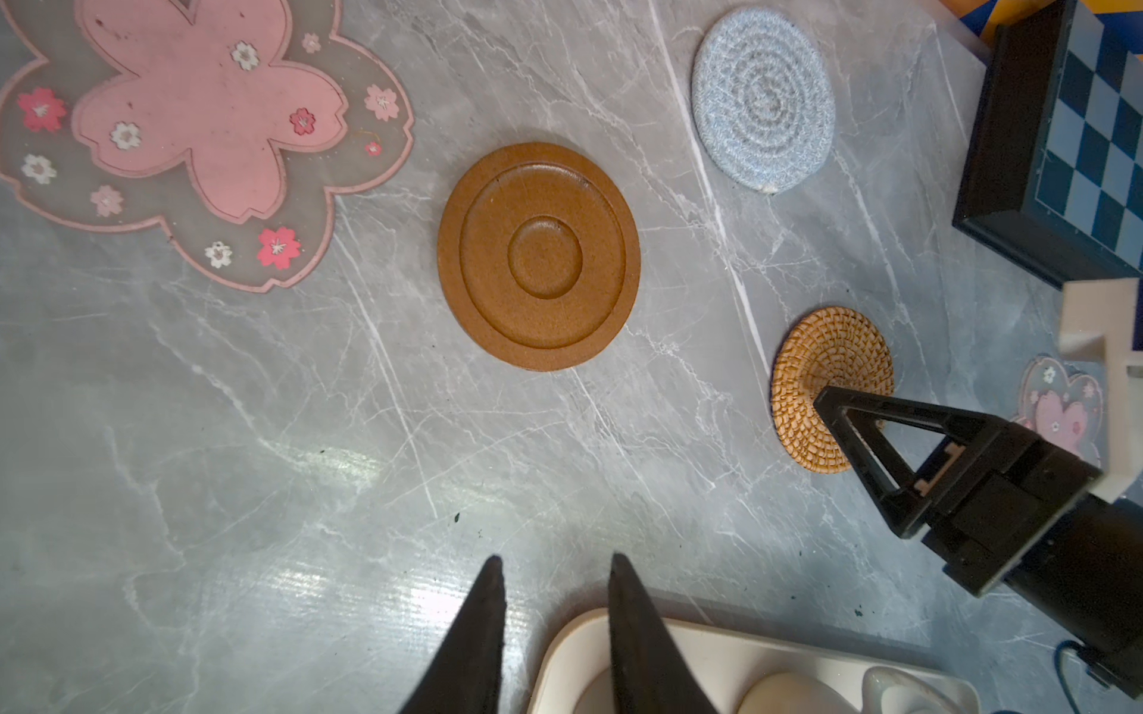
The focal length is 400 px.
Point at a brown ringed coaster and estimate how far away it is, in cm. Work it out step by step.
Pixel: (537, 241)
Endpoints: (438, 257), (639, 257)
Apparent span = 639 - 438 = 201 px
True span ~ 10.7 cm
Distance from the camera = focal length * true span / apparent span = 400 * 10.7 / 201 = 21.3 cm
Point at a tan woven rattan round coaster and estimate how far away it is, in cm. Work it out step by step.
Pixel: (835, 350)
Endpoints: (789, 452), (867, 317)
Apparent span = sqrt((867 - 789)**2 + (452 - 317)**2) = 156 px
True span ~ 10.5 cm
Distance from the camera = focal length * true span / apparent span = 400 * 10.5 / 156 = 26.9 cm
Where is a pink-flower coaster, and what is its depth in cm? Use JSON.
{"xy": [192, 125], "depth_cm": 17.1}
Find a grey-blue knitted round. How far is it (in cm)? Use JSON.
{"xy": [759, 87], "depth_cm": 24.8}
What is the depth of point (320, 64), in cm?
18.4
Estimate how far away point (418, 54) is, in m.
0.197
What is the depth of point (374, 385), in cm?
19.7
